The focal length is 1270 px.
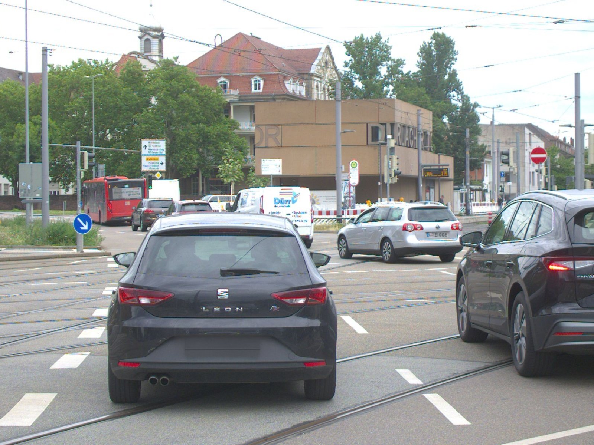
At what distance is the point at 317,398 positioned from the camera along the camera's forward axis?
9.13 metres

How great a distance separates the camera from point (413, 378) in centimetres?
1099

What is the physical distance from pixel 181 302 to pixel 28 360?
395cm

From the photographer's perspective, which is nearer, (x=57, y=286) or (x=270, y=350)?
(x=270, y=350)

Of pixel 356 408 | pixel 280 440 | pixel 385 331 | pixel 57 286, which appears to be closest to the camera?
pixel 280 440

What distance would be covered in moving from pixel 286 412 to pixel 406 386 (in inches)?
68.3

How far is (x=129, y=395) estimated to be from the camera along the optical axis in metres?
9.12

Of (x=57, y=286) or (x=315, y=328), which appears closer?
(x=315, y=328)

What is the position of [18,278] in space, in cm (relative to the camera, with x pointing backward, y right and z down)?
(-2501, -549, 110)

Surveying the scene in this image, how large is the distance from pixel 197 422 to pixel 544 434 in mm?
2373

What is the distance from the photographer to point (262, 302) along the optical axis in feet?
28.5

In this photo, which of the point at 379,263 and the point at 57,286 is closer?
the point at 57,286

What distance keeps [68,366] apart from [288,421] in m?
3.47

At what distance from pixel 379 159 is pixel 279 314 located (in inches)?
2779

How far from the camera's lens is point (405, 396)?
10.1 m

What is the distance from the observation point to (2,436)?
8347 millimetres

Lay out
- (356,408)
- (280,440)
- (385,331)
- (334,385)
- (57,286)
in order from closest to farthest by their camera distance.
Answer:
1. (280,440)
2. (334,385)
3. (356,408)
4. (385,331)
5. (57,286)

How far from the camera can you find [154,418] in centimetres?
899

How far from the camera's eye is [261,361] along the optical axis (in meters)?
8.78

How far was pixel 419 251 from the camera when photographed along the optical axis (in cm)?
3027

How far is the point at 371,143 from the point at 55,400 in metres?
69.9

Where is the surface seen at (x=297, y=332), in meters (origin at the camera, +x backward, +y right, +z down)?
(-8.72, 0.01, 0.75)

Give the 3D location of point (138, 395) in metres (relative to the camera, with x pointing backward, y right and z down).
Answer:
(-9.13, -1.14, 1.24)
